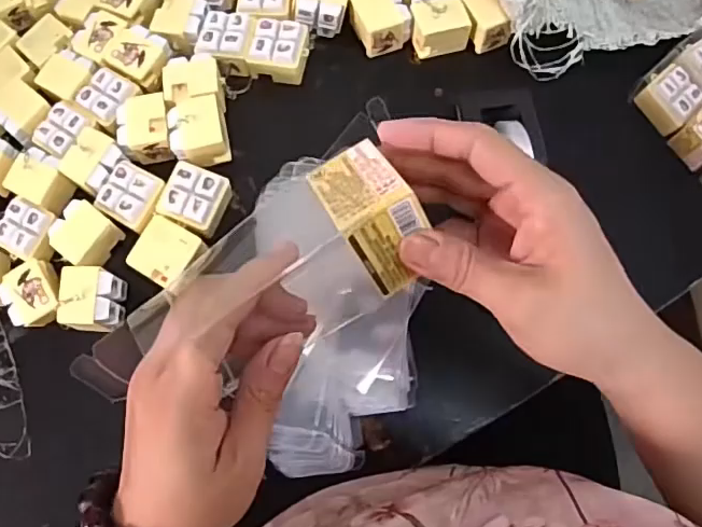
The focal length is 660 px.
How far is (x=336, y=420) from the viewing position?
0.442 m

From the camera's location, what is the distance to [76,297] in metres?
0.455

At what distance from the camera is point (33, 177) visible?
0.480 metres

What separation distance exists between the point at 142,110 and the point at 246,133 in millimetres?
89

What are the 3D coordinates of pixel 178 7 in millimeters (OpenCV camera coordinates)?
(-140, -220, 517)

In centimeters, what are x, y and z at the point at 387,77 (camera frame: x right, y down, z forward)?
(3.4, -16.4, 56.9)

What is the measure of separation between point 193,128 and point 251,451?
29.7cm

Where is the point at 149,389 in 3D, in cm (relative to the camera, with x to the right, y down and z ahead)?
(-8.3, 5.1, 26.0)

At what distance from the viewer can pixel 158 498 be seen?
0.254 m

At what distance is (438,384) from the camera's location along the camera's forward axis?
483mm

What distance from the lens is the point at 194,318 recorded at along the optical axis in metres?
0.255

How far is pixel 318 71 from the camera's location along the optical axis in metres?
0.556

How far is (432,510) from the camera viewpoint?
0.897ft

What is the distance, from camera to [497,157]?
0.264 m

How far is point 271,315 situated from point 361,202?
0.203 ft
